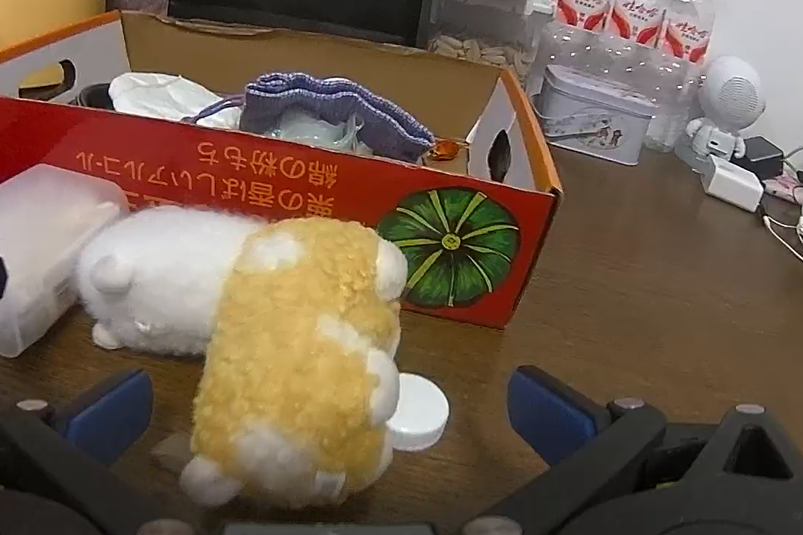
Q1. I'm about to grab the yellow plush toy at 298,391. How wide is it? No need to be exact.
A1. Somewhere near 5 cm.

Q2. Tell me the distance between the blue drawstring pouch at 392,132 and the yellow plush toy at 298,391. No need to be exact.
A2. Estimated: 14 cm.

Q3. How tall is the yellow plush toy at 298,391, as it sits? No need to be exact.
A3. It's 6 cm tall.

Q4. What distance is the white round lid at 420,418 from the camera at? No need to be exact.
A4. Close to 18 cm.

